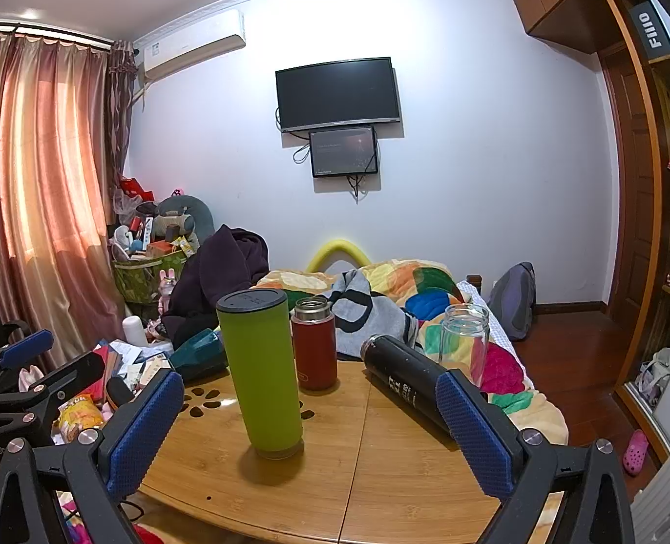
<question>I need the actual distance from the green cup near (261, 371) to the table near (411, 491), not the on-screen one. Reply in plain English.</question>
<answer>Close to 19 cm.</answer>
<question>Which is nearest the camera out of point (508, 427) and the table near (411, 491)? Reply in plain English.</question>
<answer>It looks like point (508, 427) is nearer.</answer>
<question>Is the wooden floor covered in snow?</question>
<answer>No, it isn't</answer>
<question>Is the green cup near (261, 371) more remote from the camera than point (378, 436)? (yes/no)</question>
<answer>No</answer>
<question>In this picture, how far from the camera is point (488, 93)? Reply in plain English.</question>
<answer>It's 150 cm away.</answer>
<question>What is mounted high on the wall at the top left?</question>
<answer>An air conditioner</answer>
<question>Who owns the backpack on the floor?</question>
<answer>Can't tell from the photo</answer>
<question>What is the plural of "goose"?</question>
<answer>Geese</answer>
